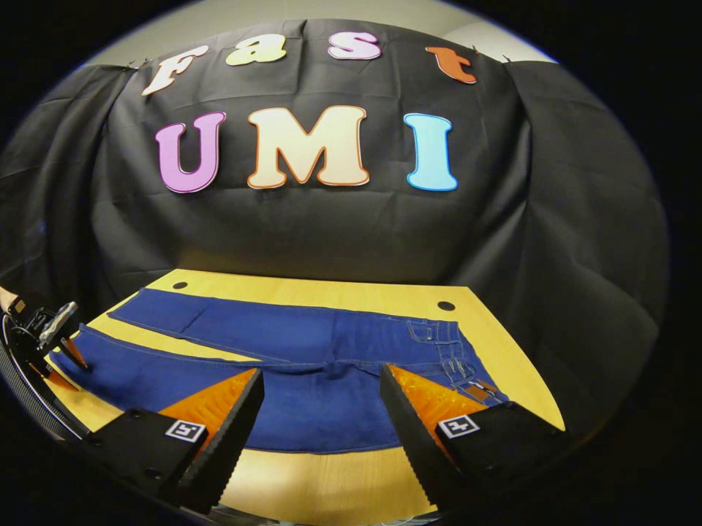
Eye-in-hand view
Between the spot at (274, 120) and the spot at (134, 220), what's the distance? (Unit: meters) 0.682 m.
depth from camera for the spot at (330, 353)
(Unit: meters) 0.409 m.
Along the viewing direction, how far away is the spot at (357, 265)? (Unit: meters) 0.772 m.
Now find how far the spot at (360, 112) is from the spot at (357, 265). (Unit: meters) 0.564 m.
The spot at (317, 335) closer than the spot at (274, 120)? True or false? True.
What's the camera depth reading for the spot at (134, 220)? (Unit: meters) 0.604 m.
